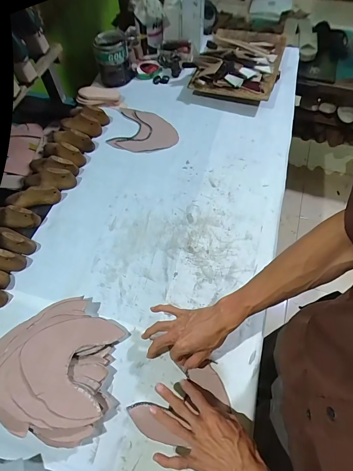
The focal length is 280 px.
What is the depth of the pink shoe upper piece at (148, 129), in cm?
87.1
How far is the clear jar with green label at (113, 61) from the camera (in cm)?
92.8
